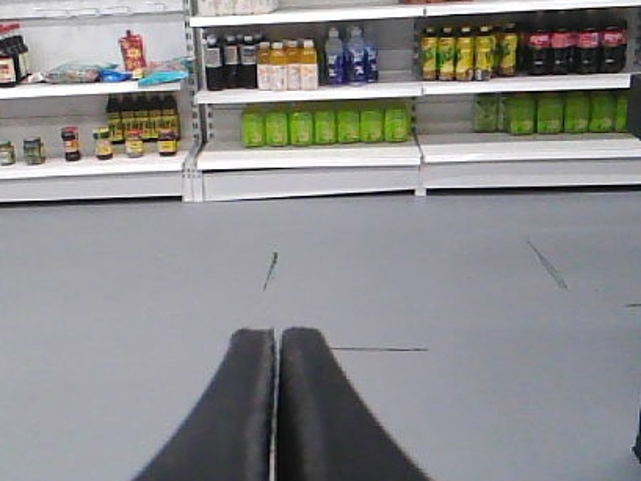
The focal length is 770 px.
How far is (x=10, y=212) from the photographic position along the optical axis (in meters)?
2.985

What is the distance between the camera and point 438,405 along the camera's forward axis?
174.5 cm

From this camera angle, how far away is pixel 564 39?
2.955 meters

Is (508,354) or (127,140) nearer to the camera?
(508,354)

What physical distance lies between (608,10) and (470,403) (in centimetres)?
196.6

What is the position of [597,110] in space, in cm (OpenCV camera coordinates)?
(108.7, -51.6, 311.2)

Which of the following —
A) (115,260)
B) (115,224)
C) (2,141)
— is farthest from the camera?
(2,141)

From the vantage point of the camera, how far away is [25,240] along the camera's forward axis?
2702 mm

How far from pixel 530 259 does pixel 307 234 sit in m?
0.731

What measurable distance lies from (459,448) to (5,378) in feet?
3.528

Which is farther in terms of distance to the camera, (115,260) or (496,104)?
(496,104)

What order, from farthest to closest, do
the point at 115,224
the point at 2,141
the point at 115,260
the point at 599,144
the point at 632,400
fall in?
the point at 2,141
the point at 599,144
the point at 115,224
the point at 115,260
the point at 632,400

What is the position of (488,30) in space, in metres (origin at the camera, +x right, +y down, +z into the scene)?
(0.633, -0.798, 2.948)

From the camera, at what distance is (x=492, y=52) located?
2.950m

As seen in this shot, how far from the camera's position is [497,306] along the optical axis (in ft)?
7.103

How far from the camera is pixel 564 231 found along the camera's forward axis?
264.8 centimetres

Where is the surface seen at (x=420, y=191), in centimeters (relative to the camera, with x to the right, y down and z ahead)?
(38.4, -18.9, 301.5)

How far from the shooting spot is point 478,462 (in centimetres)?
156.2

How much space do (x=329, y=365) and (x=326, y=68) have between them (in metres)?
2.996

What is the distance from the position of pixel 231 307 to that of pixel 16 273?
769 millimetres

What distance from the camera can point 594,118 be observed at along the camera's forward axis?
3125mm

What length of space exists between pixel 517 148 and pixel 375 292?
3.653ft

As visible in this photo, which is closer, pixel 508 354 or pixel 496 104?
pixel 508 354
